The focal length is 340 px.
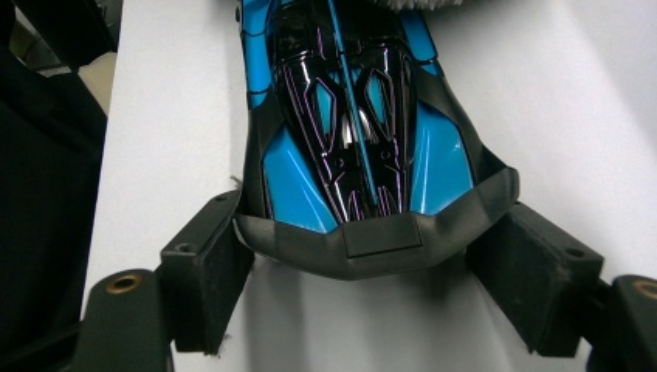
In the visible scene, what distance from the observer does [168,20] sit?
158mm

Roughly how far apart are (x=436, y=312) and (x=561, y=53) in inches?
4.49

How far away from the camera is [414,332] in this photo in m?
0.10

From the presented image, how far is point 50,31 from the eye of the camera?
1.241 ft

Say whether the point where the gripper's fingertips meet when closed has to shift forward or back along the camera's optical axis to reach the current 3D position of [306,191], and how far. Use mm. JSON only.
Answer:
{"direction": "back", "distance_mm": 36}

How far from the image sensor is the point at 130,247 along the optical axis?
114 mm

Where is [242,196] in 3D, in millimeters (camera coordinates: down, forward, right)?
(2, 79, -20)

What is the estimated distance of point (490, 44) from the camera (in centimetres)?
13.8

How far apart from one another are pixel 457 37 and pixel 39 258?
24.3 centimetres

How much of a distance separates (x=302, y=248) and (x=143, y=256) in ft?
0.24

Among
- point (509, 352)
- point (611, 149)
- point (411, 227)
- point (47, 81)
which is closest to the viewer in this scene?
point (411, 227)

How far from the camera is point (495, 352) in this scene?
9.3 cm

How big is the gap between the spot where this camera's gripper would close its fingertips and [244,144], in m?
0.05

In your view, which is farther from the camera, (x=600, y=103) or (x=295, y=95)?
(x=600, y=103)

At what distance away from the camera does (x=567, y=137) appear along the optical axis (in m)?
0.12

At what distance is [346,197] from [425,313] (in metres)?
0.05

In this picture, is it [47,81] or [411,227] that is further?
[47,81]

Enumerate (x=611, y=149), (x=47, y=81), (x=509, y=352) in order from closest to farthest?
1. (x=509, y=352)
2. (x=611, y=149)
3. (x=47, y=81)

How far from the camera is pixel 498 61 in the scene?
13.4 cm

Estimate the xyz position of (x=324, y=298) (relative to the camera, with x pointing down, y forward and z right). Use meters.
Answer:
(0.034, 0.103, -0.001)

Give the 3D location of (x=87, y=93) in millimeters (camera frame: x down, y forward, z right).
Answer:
(-73, 264, -190)

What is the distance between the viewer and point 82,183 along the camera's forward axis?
204mm

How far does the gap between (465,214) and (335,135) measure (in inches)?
1.33

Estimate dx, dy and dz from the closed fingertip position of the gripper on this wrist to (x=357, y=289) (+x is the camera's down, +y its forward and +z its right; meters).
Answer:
(0.025, -0.009, 0.000)

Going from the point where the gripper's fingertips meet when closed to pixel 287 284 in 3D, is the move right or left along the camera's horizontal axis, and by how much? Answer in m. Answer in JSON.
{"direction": "left", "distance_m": 0.022}

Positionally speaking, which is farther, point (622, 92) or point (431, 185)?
point (622, 92)

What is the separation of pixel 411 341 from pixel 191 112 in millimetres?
115
